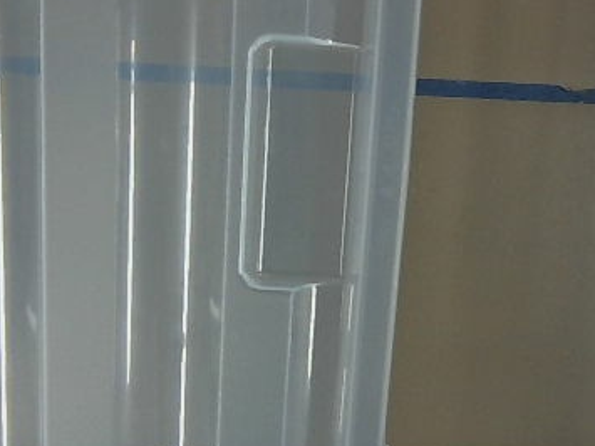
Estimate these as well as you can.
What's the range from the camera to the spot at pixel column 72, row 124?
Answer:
It's roughly 447 millimetres from the lens.
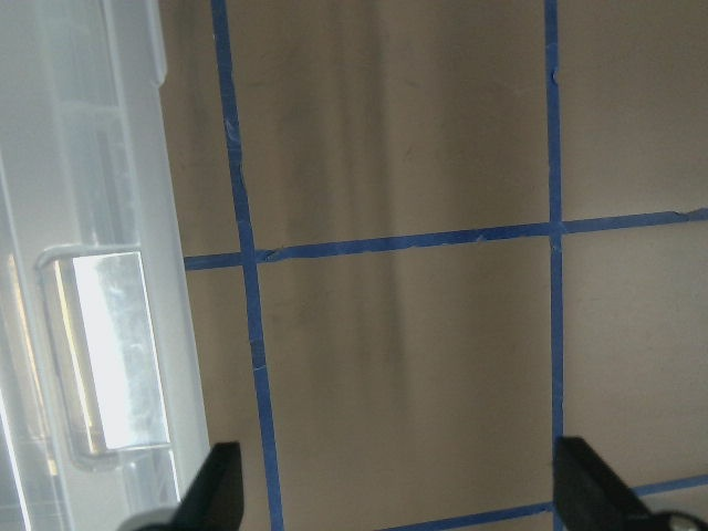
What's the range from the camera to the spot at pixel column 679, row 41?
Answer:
It's roughly 394 millimetres from the lens.
